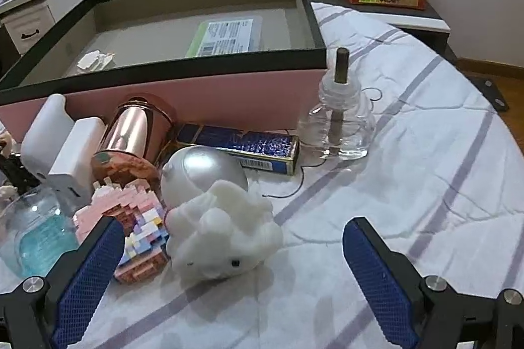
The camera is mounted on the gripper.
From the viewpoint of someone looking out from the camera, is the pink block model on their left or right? Left.
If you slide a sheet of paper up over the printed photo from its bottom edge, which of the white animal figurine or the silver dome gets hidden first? The white animal figurine.
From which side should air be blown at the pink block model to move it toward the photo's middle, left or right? Left.
